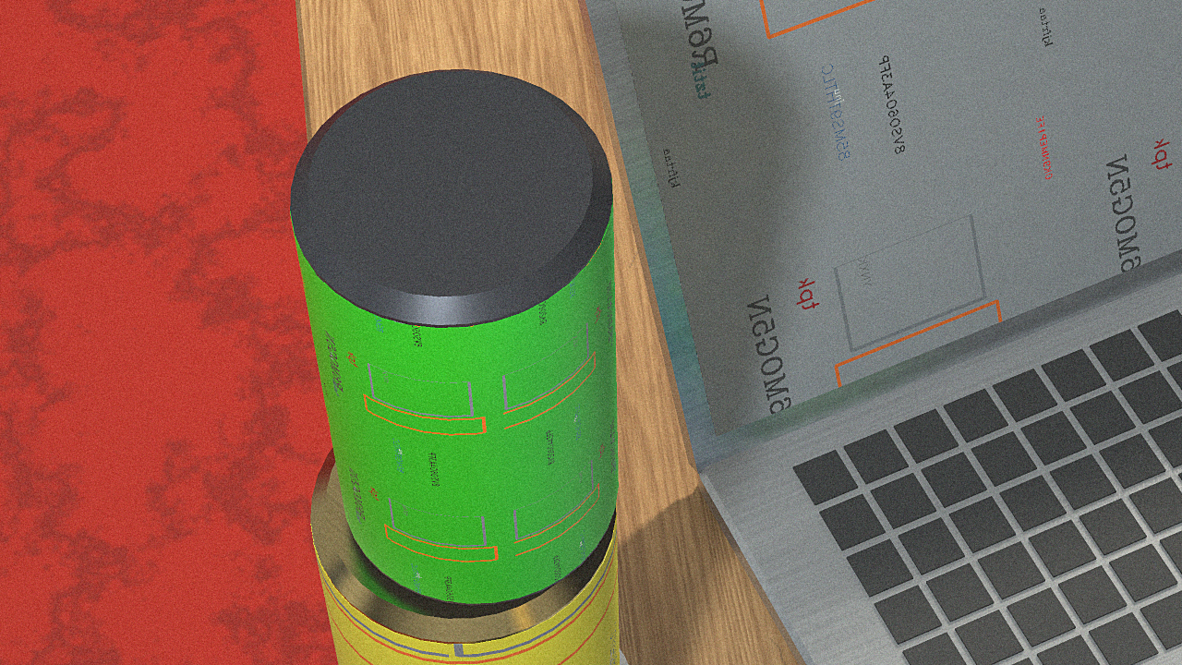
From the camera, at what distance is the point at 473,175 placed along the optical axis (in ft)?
1.775

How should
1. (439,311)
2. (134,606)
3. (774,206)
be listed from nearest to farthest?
(439,311) → (774,206) → (134,606)

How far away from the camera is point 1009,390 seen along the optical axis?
0.901m

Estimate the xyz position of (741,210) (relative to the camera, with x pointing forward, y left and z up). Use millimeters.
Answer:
(853, -48, 39)

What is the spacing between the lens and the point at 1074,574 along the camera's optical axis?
2.824ft

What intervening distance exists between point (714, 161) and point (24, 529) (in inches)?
38.77

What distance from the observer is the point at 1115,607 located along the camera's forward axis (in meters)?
0.853

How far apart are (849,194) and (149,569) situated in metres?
0.935

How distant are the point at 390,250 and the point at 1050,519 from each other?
0.399 metres

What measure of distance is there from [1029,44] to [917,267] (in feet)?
0.269

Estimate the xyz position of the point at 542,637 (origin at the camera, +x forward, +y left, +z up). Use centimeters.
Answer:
(63.2, 1.2, -7.2)

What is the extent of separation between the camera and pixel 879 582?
2.820 feet

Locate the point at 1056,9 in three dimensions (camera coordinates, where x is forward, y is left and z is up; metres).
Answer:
(0.868, -0.152, 0.105)

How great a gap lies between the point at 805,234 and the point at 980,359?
8.7 cm

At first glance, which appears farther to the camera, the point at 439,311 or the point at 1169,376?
the point at 1169,376

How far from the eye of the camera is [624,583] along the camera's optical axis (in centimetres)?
87.7

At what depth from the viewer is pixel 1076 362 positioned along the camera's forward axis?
90.7 cm

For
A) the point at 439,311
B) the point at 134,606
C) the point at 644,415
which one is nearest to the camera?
the point at 439,311

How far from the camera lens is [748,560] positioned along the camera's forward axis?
0.868 meters

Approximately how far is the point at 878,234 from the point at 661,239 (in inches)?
3.06

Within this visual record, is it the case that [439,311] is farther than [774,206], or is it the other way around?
[774,206]

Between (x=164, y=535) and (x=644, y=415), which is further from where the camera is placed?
(x=164, y=535)

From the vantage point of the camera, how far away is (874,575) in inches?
33.89
